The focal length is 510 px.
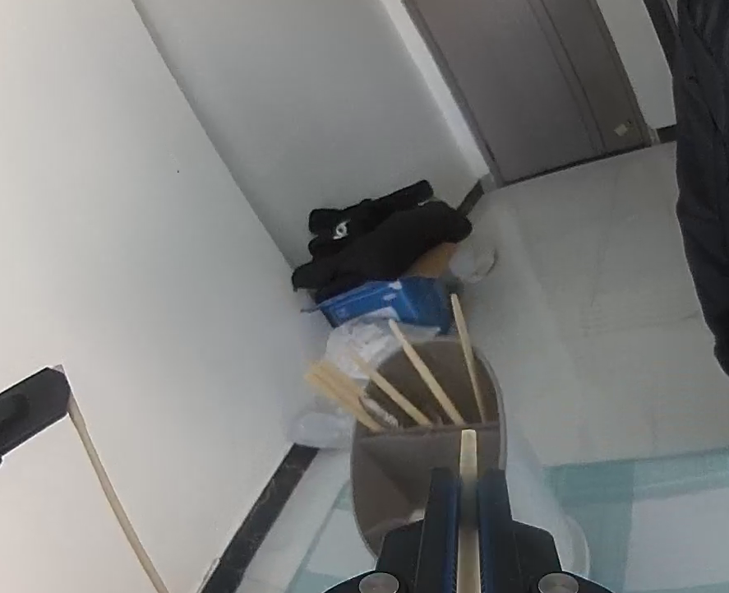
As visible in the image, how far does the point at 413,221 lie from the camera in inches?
58.99

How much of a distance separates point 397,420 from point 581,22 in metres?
2.29

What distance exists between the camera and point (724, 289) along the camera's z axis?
37.2 centimetres

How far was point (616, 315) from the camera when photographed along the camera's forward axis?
1183 mm

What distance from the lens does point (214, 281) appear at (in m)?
1.31

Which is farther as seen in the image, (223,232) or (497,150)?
(497,150)

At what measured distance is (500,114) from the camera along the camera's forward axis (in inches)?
94.69

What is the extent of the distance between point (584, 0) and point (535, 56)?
37.8 centimetres

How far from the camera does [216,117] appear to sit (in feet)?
4.71

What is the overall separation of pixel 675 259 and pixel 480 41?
1.55 m

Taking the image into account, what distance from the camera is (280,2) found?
171.6 cm

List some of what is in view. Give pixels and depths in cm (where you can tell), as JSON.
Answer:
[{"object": "grey divided holder", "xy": [427, 465]}, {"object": "teal checked cloth", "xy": [694, 522], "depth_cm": 26.0}]

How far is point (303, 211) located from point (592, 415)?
109.4 centimetres

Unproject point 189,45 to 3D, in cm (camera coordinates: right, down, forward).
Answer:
(-57.6, -77.8, 138.4)

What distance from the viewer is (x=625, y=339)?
1.09 metres

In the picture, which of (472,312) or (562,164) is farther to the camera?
(562,164)

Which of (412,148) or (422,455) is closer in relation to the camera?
(422,455)

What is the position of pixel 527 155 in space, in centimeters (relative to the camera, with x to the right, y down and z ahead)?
(80.9, -74.6, 245.8)
